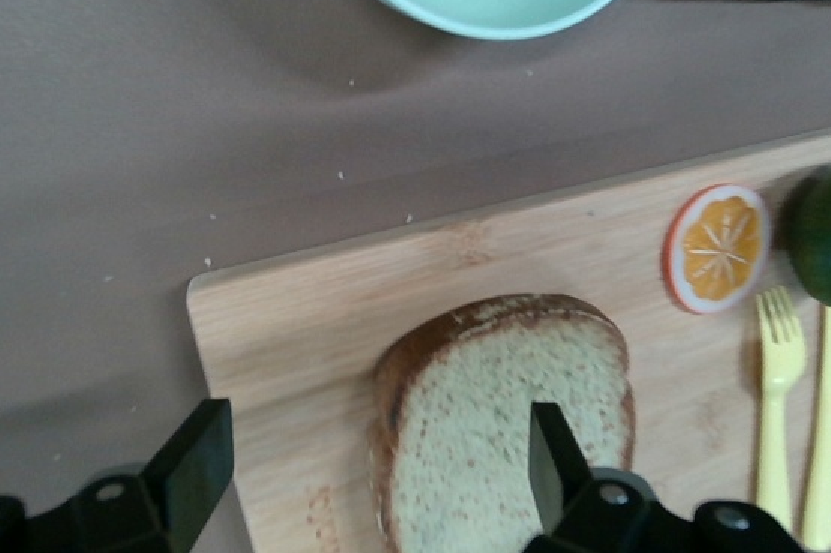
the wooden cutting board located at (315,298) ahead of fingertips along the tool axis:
1.6 inches
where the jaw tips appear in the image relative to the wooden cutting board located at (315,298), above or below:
Below
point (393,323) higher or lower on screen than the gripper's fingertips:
Higher
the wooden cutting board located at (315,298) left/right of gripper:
Left
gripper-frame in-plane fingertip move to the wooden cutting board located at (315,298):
Left: 1.0 inches, up: 1.0 inches
